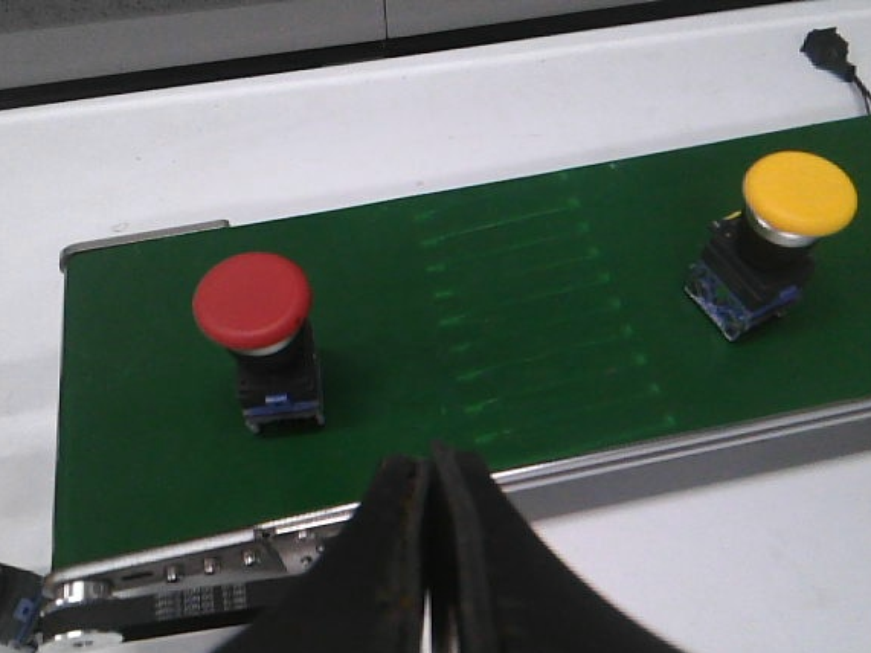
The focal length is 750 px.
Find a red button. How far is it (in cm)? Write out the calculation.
Location: (252, 301)
Edges: (193, 311), (309, 291)
Size in the image = sqrt((309 - 193)**2 + (311 - 291)**2) = 118 px
Real size ~ 3.9 cm
Distance = focal length * real size / size in the image = 750 * 3.9 / 118 = 24.8 cm
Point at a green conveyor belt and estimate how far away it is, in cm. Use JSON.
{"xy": [513, 321], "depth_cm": 32.8}
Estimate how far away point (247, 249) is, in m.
0.35
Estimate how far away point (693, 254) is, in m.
0.34
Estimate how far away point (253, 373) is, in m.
0.27
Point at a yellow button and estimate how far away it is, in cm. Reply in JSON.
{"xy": [795, 189], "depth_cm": 27.4}
